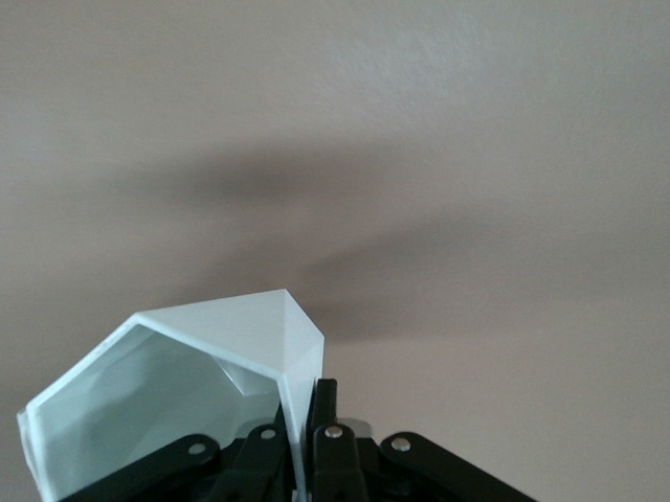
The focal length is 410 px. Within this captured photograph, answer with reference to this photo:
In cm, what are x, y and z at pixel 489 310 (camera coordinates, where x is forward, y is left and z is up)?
(25.8, -9.7, -3.7)

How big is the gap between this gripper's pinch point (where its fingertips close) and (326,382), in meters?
0.015

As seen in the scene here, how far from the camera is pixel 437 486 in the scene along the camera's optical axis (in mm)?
93

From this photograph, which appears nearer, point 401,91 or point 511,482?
point 401,91

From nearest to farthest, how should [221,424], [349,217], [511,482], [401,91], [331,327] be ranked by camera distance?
1. [221,424]
2. [401,91]
3. [349,217]
4. [331,327]
5. [511,482]

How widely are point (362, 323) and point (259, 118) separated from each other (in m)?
0.140

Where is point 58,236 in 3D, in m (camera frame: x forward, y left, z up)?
(0.249, 0.173, 0.010)

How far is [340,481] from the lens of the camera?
0.089 m

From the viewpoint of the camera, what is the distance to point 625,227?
0.237 m

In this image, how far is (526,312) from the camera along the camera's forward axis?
0.258 metres

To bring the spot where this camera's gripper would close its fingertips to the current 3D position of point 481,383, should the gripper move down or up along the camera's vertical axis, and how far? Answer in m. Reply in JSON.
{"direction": "down", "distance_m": 0.029}

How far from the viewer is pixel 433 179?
0.759ft

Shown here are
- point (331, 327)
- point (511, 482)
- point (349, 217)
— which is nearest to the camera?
point (349, 217)

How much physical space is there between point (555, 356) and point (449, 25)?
0.699 ft

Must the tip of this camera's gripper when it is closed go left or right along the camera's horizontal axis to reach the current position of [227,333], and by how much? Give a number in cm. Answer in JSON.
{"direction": "left", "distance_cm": 2.9}

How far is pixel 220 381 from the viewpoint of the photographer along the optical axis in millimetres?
201

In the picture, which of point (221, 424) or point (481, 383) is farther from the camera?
point (481, 383)

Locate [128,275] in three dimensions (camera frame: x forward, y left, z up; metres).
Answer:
(0.256, 0.133, -0.015)

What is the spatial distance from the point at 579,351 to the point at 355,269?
159mm

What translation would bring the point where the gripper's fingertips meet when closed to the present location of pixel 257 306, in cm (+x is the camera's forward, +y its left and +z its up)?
(2.3, 2.6, 3.5)

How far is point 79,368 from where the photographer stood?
0.145m

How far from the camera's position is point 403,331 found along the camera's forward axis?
26.4cm

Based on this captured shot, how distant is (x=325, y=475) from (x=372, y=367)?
0.610 ft

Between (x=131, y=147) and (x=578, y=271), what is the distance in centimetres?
27.6

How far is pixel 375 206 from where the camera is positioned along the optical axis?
0.238 metres

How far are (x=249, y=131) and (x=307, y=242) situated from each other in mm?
71
